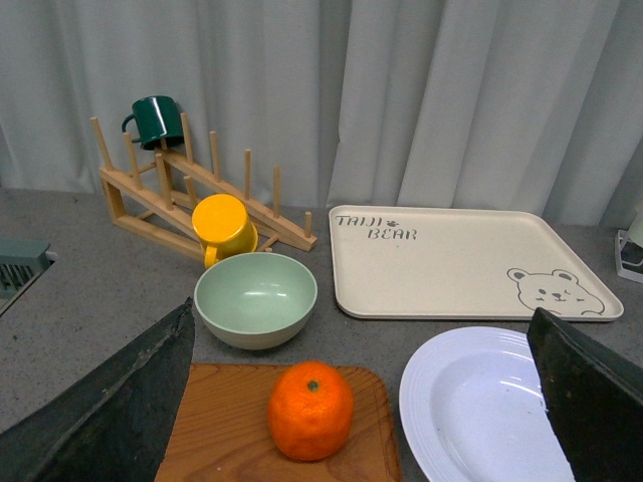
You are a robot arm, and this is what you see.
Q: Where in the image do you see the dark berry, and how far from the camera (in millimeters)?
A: I can't spot any dark berry.
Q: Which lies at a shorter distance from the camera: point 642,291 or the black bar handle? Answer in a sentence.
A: I don't see any black bar handle in this image.
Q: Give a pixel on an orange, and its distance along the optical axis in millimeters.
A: 310,410, 304 mm
